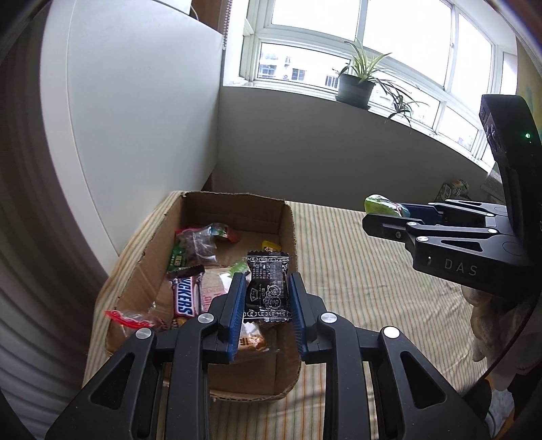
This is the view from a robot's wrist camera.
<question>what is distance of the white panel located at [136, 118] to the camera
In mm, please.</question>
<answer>236 mm.</answer>
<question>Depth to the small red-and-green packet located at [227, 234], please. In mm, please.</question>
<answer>297 mm.</answer>
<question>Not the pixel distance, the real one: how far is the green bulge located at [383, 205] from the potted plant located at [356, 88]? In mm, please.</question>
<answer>688 mm.</answer>
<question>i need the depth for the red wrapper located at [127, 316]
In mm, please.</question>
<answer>139 mm.</answer>
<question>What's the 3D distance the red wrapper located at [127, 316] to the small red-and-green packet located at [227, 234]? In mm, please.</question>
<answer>184 mm.</answer>
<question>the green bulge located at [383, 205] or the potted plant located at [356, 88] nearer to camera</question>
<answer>The green bulge.</answer>
